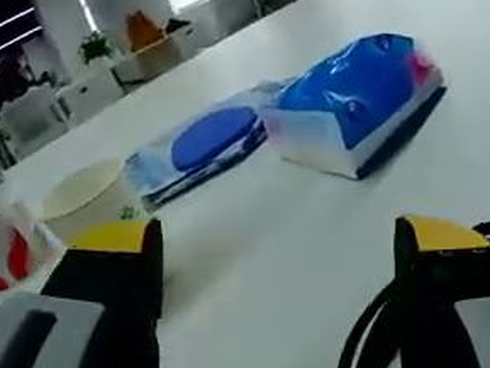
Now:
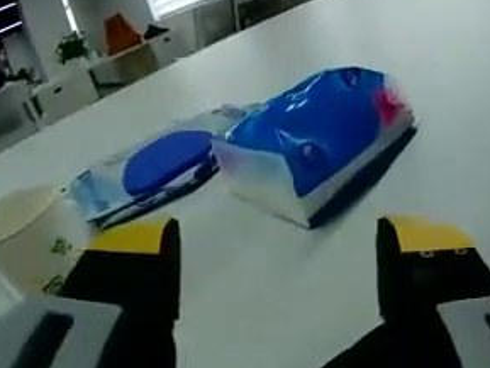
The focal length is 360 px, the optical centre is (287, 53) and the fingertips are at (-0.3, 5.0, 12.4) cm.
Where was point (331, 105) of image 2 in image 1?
[369, 67]
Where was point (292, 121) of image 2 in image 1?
[337, 82]
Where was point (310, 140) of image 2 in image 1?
[354, 97]
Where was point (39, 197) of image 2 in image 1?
[108, 169]
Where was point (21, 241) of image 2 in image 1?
[89, 212]
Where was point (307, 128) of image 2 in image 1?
[351, 87]
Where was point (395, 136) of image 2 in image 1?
[427, 95]
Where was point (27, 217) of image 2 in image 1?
[97, 189]
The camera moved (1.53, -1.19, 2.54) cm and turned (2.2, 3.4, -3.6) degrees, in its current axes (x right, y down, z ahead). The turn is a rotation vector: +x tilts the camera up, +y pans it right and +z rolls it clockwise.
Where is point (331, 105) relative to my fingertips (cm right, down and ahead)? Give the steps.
In image 1: (369, 67)
Lens distortion: small
Corrected for the turn = (369, 67) rotated by (-2.2, -3.4, 3.6) degrees = (346, 85)
Parallax in y = 85 − 105 = -20 px
Pixels from centre = 85 − 53 = 32 px
Depth = (focal length × move down − pixels from centre × move ahead) ÷ parallax = (360 × (-1.19) − 32 × 2.54) ÷ (-20) = (-428.4 − 81.28) ÷ (-20) = -509.68 ÷ (-20) = 25.5 cm
Right of the camera = (x − centre x) × depth ÷ focal length = (331 − 287) × 25.5 ÷ 360 = 3.1 cm
Down from the camera = (y − centre y) × depth ÷ focal length = (105 − 53) × 25.5 ÷ 360 = 3.7 cm
Offset = (right, down, depth) − fingertips = (3.1, 3.7, 25.5) − (-0.3, 5.0, 12.4) = (3.4, -1.3, 13.1) cm
If I closed now, would that point be between the fingertips? no
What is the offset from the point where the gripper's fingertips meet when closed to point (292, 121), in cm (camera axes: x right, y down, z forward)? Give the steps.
In image 1: (337, 82)
Lens distortion: small
Corrected for the turn = (337, 82) rotated by (-2.2, -3.4, 3.6) degrees = (313, 98)
Parallax in y = 98 − 121 = -23 px
Pixels from centre = 98 − 53 = 45 px
Depth = (focal length × move down − pixels from centre × move ahead) ÷ parallax = (360 × (-1.19) − 45 × 2.54) ÷ (-23) = (-428.4 − 114.3) ÷ (-23) = -542.7 ÷ (-23) = 23.6 cm
Right of the camera = (x − centre x) × depth ÷ focal length = (292 − 287) × 23.6 ÷ 360 = 0.3 cm
Down from the camera = (y − centre y) × depth ÷ focal length = (121 − 53) × 23.6 ÷ 360 = 4.5 cm
Offset = (right, down, depth) − fingertips = (0.3, 4.5, 23.6) − (-0.3, 5.0, 12.4) = (0.6, -0.5, 11.2) cm
If I closed now, would that point be between the fingertips? no
